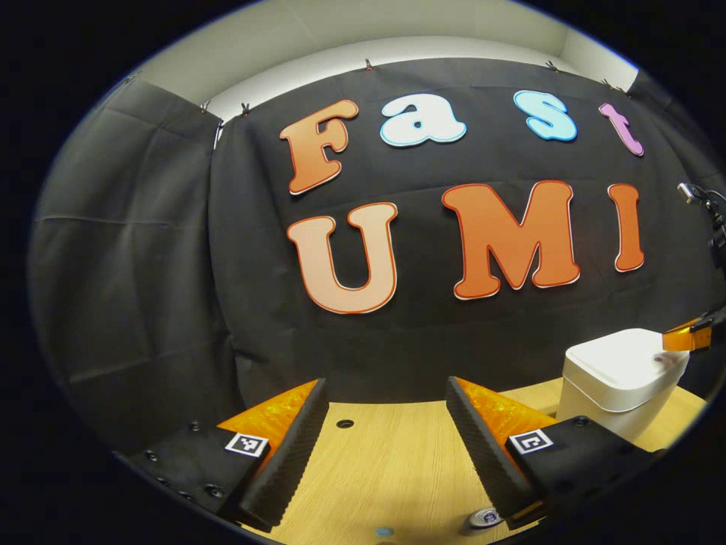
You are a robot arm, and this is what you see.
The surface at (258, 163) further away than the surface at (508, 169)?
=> yes
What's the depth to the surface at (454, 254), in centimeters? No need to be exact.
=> 51
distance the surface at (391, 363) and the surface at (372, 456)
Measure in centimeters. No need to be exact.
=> 28
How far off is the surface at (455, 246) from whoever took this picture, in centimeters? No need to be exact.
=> 51
